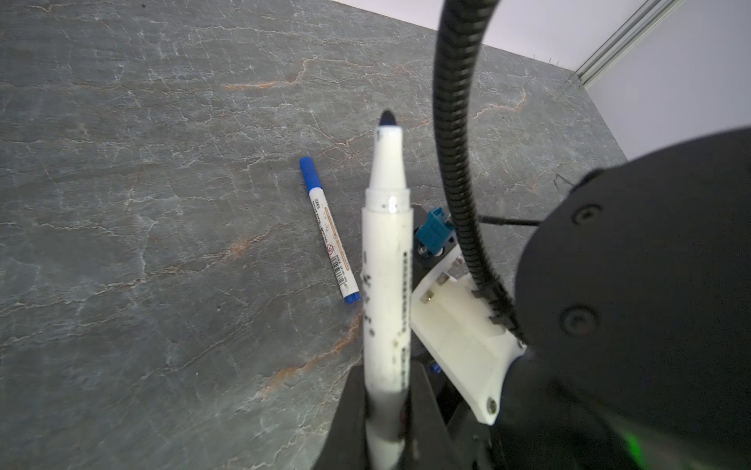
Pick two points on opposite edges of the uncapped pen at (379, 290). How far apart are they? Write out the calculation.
Actual size ≈ 1.2 cm
Opposite edges: (362, 290), (412, 291)
Size in the image = √((412 - 362)² + (291 - 290)²) = 50 px
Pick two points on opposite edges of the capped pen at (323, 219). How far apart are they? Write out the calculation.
Actual size ≈ 13.6 cm
Opposite edges: (302, 158), (353, 302)
Size in the image = √((353 - 302)² + (302 - 158)²) = 153 px
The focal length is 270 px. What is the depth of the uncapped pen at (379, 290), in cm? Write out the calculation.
Distance = focal length × actual size / size in the image = 270 × 1.2 / 50 = 6.5 cm
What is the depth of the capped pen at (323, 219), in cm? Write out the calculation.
Distance = focal length × actual size / size in the image = 270 × 13.6 / 153 = 24.0 cm
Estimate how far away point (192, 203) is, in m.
0.217
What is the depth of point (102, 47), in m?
0.243
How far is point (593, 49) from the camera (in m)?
0.589
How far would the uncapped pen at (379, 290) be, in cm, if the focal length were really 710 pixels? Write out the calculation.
Distance = focal length × actual size / size in the image = 710 × 1.2 / 50 = 17.0 cm
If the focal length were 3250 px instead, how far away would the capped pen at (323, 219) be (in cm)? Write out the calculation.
Distance = focal length × actual size / size in the image = 3250 × 13.6 / 153 = 288.9 cm
